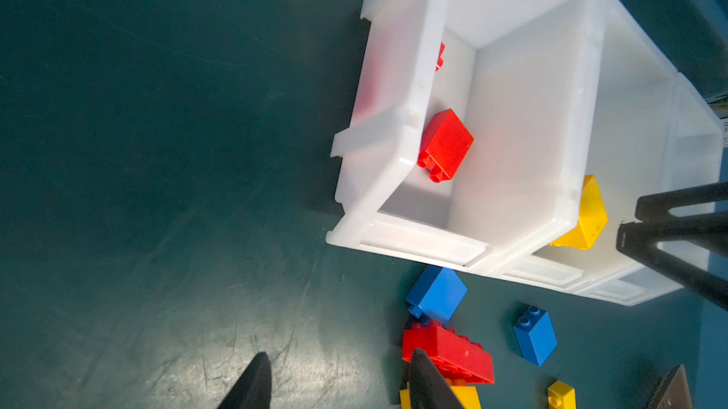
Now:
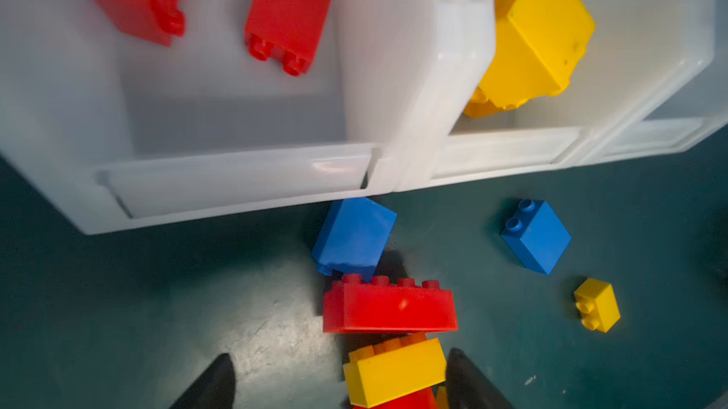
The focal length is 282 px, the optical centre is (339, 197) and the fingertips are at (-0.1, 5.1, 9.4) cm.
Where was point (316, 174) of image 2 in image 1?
[449, 250]
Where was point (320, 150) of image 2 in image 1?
[461, 238]
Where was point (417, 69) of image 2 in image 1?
[536, 218]
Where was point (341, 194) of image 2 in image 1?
[449, 265]
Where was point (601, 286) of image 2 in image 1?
[568, 388]
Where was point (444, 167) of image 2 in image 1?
[512, 270]
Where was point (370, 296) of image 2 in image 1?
[449, 340]
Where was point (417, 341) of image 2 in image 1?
[461, 385]
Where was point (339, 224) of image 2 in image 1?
[436, 283]
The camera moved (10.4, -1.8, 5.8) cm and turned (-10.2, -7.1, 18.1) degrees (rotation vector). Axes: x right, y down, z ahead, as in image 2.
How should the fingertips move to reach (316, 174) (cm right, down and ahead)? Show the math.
In image 1: (449, 250)
Lens distortion: small
Without the rotation = (449, 250) rotated by (10.2, 7.1, -18.1) degrees = (494, 157)
Parallax in x = 494 - 316 = 178 px
Pixels from centre = 494 - 339 = 155 px
Depth = (focal length · move right - pixels from centre · move ahead) / parallax = (282 · 10.4 - 155 · 5.8) / 178 = (2932.8 - 899) / 178 = 2033.8 / 178 = 11.4 cm
Right of the camera = (x - centre x) · depth / focal length = (316 - 339) · 11.4 / 282 = -0.9 cm
Down from the camera = (y - centre y) · depth / focal length = (174 - 197) · 11.4 / 282 = -0.9 cm
Offset = (right, down, depth) - fingertips = (-0.9, -0.9, 11.4) - (-0.1, 5.1, 9.4) = (-0.8, -6.0, 2.0) cm
If I closed now, would that point be between the fingertips? no
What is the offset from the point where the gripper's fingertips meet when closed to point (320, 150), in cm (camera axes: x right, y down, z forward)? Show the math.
In image 1: (461, 238)
Lens distortion: small
Without the rotation = (461, 238) rotated by (10.2, 7.1, -18.1) degrees = (504, 141)
Parallax in x = 504 - 320 = 184 px
Pixels from centre = 504 - 339 = 165 px
Depth = (focal length · move right - pixels from centre · move ahead) / parallax = (282 · 10.4 - 165 · 5.8) / 184 = (2932.8 - 957) / 184 = 1975.8 / 184 = 10.7 cm
Right of the camera = (x - centre x) · depth / focal length = (320 - 339) · 10.7 / 282 = -0.7 cm
Down from the camera = (y - centre y) · depth / focal length = (150 - 197) · 10.7 / 282 = -1.8 cm
Offset = (right, down, depth) - fingertips = (-0.7, -1.8, 10.7) - (-0.1, 5.1, 9.4) = (-0.6, -6.9, 1.3) cm
If I closed now, would that point be between the fingertips? no
